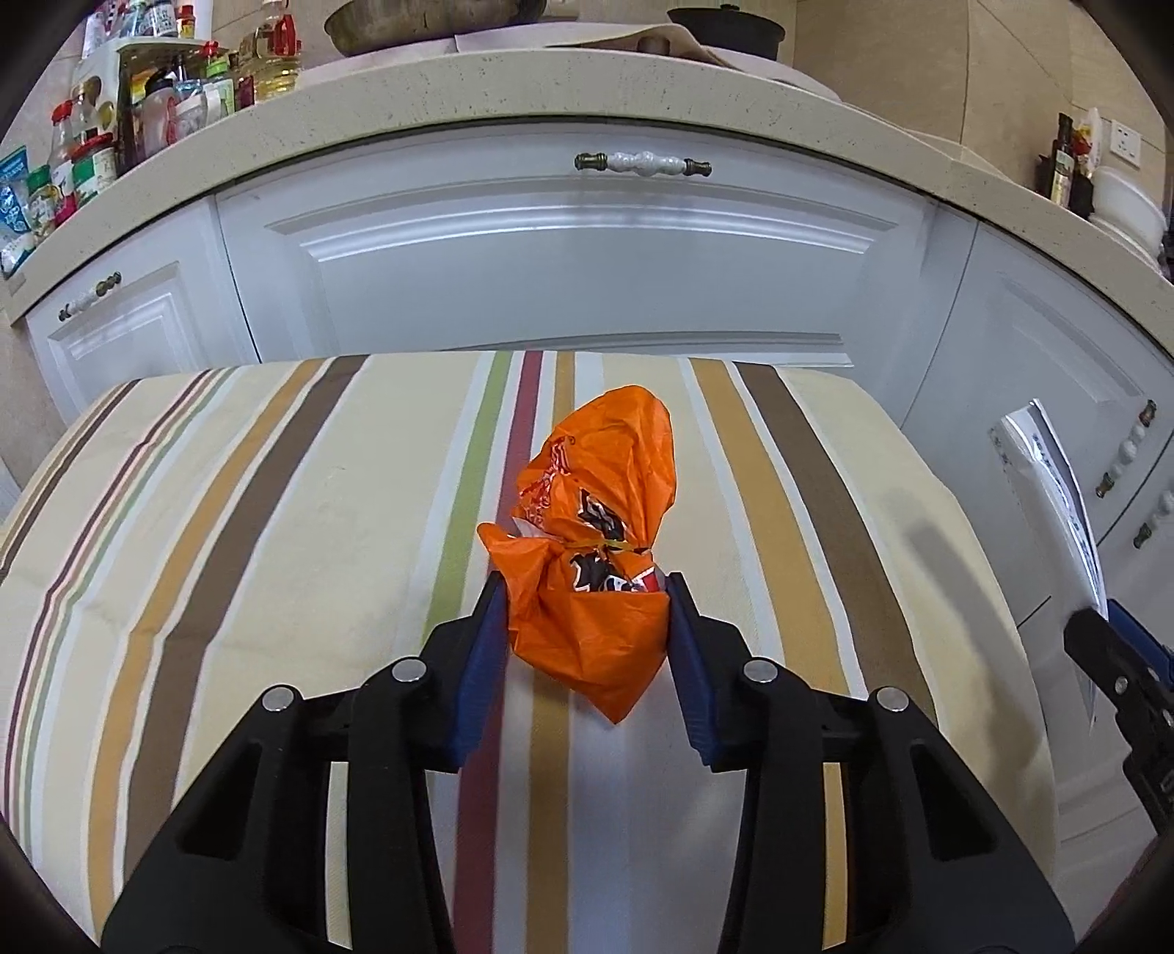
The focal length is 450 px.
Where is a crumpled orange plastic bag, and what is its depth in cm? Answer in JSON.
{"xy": [599, 544], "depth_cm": 11.7}
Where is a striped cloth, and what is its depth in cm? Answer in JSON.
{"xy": [257, 514], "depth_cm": 18.3}
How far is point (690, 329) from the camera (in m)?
0.462
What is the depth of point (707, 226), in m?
0.382
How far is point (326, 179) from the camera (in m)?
0.273
